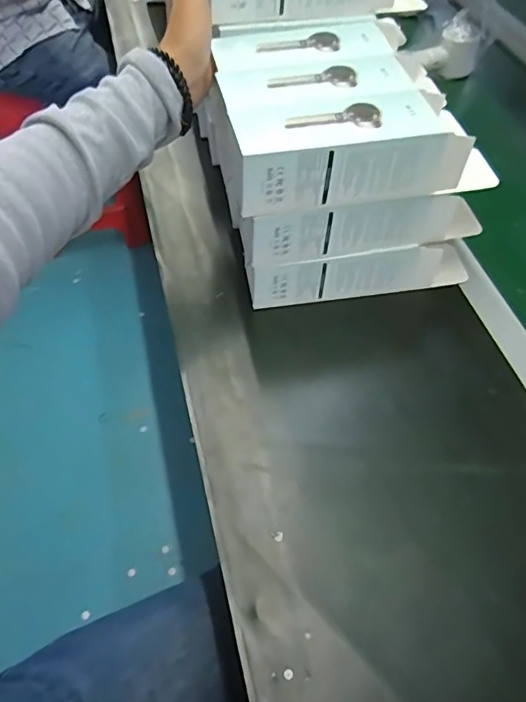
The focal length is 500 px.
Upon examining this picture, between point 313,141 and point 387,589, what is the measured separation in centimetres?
33.1

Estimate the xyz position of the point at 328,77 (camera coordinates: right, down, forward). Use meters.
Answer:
(0.055, -0.231, 0.423)

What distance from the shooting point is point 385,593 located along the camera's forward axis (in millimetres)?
356

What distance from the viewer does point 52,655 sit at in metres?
0.486

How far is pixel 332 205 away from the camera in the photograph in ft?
1.368

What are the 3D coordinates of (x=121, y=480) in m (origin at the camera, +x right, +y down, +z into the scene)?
(-0.323, 0.297, 1.143)

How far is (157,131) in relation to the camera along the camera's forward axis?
1.294ft

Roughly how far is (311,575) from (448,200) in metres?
0.336

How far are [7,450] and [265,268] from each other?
92.3 cm

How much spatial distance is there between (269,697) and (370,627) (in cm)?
8.0

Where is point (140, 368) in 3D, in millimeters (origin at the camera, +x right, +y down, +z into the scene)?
(-319, 45, 1297)

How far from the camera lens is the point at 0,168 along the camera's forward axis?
0.984 ft

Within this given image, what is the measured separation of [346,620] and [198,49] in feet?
1.453

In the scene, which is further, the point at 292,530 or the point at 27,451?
the point at 27,451

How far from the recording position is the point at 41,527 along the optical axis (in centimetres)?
107.6

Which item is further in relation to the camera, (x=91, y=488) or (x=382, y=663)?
(x=91, y=488)

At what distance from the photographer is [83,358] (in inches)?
50.27

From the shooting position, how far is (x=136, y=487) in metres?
1.137

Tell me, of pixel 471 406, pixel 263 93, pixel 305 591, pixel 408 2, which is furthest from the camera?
pixel 408 2

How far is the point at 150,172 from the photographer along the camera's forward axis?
61.6cm

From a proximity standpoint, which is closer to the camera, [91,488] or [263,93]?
[263,93]

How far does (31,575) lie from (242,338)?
2.786ft

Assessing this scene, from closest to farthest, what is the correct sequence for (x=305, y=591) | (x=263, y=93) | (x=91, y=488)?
(x=305, y=591) < (x=263, y=93) < (x=91, y=488)
